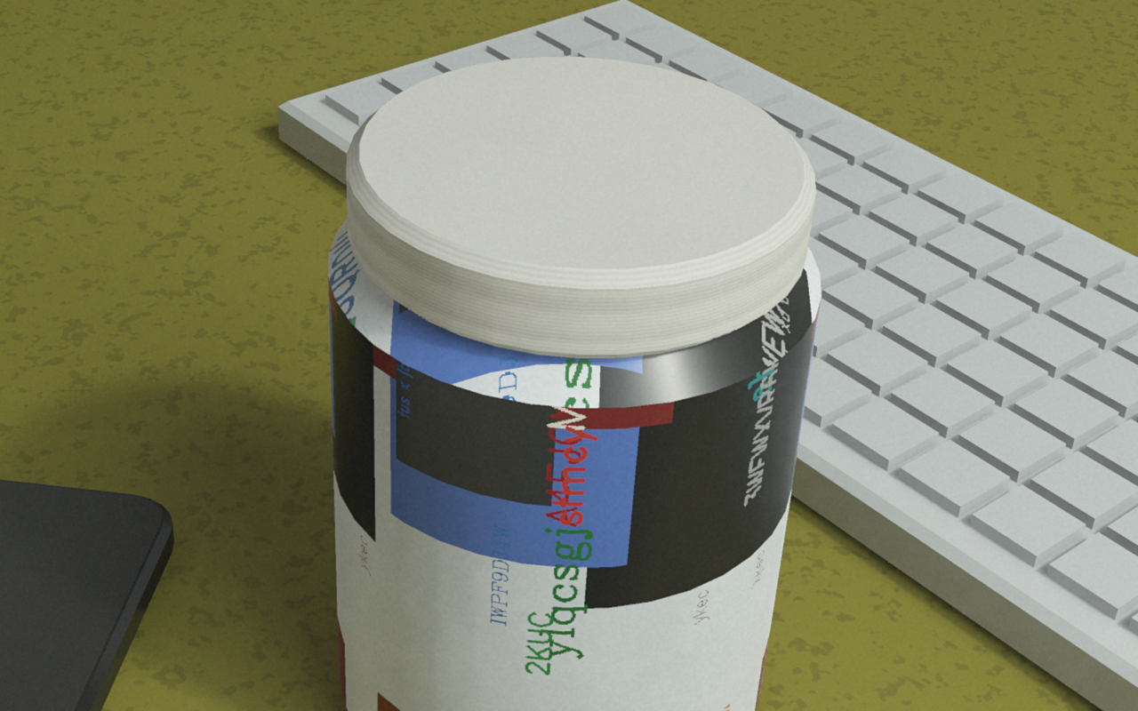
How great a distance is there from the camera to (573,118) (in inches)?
11.34

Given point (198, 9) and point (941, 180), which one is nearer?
point (941, 180)

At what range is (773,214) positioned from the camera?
10.47 inches

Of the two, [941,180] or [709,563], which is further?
[941,180]

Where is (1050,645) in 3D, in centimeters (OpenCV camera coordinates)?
(9.2, 5.5, 34.6)

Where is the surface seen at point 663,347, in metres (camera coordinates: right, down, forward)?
(0.013, -0.001, 0.258)

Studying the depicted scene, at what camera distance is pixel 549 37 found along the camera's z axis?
54.1 cm

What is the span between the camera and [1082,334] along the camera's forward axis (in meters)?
0.42

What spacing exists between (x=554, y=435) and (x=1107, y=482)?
0.529 feet

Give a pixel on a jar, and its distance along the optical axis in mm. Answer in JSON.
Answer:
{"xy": [566, 389], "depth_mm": 258}

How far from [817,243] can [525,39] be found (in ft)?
0.44

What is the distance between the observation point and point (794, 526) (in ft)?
1.26

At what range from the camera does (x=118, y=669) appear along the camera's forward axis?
1.105 ft

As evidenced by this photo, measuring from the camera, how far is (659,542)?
10.84 inches

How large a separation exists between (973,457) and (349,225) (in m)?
0.16

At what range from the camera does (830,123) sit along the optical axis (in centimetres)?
50.7

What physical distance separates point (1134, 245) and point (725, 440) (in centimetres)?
25.9

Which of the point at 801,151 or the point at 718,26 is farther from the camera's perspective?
the point at 718,26
